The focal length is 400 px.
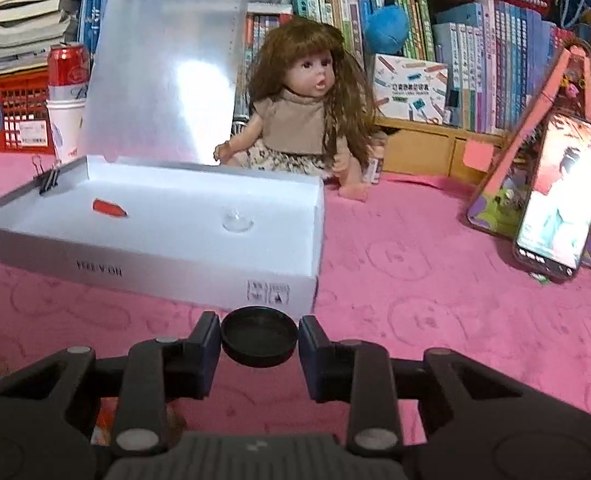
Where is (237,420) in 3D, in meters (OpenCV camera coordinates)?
(-0.028, 0.092, 0.193)

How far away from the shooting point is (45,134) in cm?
58.0

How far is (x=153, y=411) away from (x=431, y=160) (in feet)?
2.03

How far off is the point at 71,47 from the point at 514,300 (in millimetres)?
627

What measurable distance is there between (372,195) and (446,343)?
307mm

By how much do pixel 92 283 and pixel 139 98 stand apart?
0.36 m

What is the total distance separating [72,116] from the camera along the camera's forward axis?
0.52 metres

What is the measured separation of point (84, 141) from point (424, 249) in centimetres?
47.9

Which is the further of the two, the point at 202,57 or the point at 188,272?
the point at 202,57

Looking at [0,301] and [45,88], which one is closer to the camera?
[0,301]

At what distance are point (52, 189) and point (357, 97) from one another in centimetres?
40.3

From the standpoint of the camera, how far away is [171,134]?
545mm

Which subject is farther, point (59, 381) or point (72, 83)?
point (72, 83)

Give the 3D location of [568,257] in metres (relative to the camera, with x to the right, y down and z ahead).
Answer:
(0.280, 0.020, 0.349)

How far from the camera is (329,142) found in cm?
52.5

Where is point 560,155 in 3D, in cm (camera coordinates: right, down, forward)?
(28.2, -8.5, 35.8)

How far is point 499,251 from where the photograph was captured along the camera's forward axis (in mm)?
416

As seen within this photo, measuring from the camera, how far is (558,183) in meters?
0.36

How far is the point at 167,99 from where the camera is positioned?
1.782 feet

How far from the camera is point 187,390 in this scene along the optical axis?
9.2 cm

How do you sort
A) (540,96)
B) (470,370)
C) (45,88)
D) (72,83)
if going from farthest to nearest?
(45,88) → (72,83) → (540,96) → (470,370)

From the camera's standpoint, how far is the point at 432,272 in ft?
1.19

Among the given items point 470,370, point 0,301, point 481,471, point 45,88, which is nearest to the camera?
point 481,471
